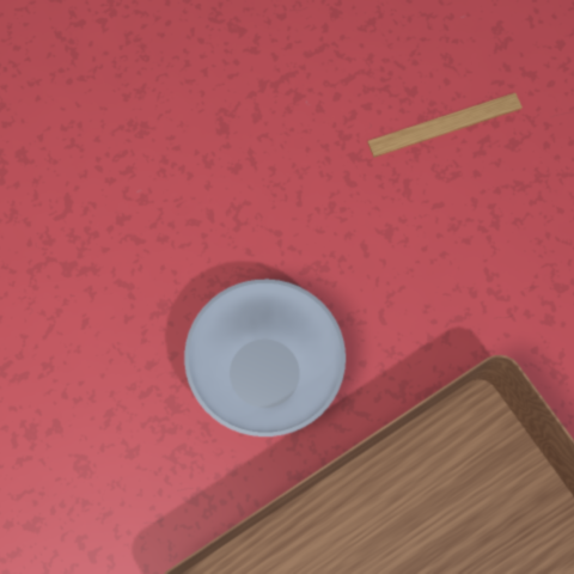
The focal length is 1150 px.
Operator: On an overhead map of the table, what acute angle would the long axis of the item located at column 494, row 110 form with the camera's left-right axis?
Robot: 20 degrees
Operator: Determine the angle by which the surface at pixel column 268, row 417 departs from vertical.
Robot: 32 degrees
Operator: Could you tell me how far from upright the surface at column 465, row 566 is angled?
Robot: 90 degrees
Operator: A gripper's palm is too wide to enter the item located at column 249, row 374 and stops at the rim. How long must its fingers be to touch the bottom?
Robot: 6.2 cm
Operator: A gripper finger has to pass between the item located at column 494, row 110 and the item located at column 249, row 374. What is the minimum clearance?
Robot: 16.6 cm
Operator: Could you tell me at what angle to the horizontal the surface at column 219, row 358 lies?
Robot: 57 degrees
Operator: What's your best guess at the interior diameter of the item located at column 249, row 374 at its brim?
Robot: 11.9 cm
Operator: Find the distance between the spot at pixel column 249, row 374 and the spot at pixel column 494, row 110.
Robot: 32.4 cm
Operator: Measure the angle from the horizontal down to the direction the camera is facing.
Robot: 74 degrees
